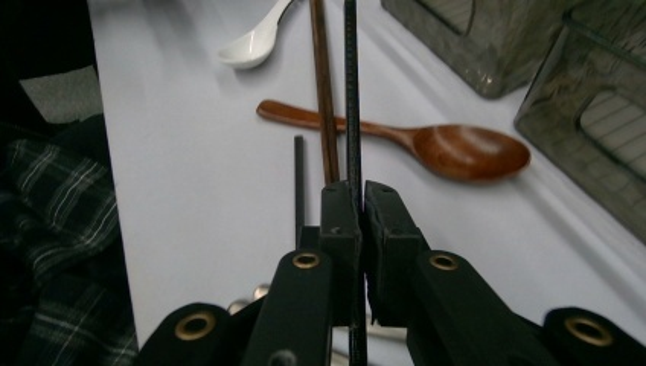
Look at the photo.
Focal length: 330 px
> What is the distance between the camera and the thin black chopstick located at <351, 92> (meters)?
0.126m.
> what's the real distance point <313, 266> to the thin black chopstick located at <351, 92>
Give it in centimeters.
7.8cm.
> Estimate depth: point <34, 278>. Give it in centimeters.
26.1cm.
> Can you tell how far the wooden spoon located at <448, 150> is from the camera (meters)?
0.198m.
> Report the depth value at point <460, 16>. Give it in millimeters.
214mm.
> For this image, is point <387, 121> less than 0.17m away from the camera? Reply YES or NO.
NO.
